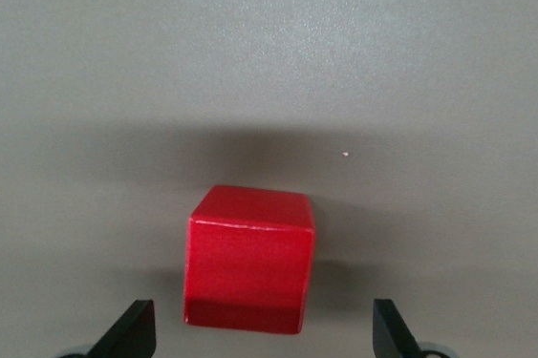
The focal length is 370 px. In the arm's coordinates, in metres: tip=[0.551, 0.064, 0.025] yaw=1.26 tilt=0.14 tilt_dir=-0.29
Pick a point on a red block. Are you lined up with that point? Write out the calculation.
Red block: at (248, 257)
Spot straight below the gripper: (264, 308)
Offset right in the image ≈ -0.004 m
Offset up in the image ≈ 0.030 m
Image right, in the arm's axes = (cos(yaw), sin(yaw)) = (cos(1.26), sin(1.26)) = (0.306, 0.952)
Image up, in the arm's axes = (-sin(yaw), cos(yaw)) = (-0.952, 0.306)
Move = offset right × image right + offset up × image up = -0.004 × (0.306, 0.952) + 0.030 × (-0.952, 0.306) = (-0.030, 0.005) m
Goal = tip + move = (0.551, 0.064) + (-0.030, 0.005) = (0.521, 0.069) m
Distance to move = √((-0.030)² + 0.005²) = 0.030 m
Lined up (within 0.02 m)? 0.030 ≥ 0.02, so no
